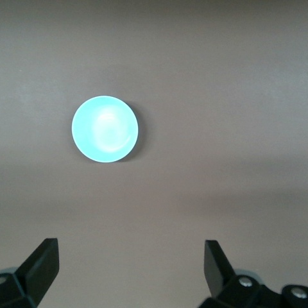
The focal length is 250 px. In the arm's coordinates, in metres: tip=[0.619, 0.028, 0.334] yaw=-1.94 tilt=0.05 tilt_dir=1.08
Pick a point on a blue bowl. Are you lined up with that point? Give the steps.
Blue bowl: at (105, 128)
Where the gripper would land: (151, 166)
Error right in the picture ≈ -0.087 m
Error up in the picture ≈ 0.077 m
Picture right, in the arm's axes = (cos(yaw), sin(yaw)) = (cos(-1.94), sin(-1.94)) = (-0.361, -0.933)
Picture up, in the arm's axes = (-sin(yaw), cos(yaw)) = (0.933, -0.361)
Move = error right * picture right + error up * picture up = -0.087 * (-0.361, -0.933) + 0.077 * (0.933, -0.361) = (0.103, 0.053) m
Target = tip + move = (0.619, 0.028) + (0.103, 0.053) = (0.722, 0.081) m
Distance to move = sqrt(0.103^2 + 0.053^2) = 0.116 m
Lined up (within 0.02 m)? 0.116 >= 0.02, so no
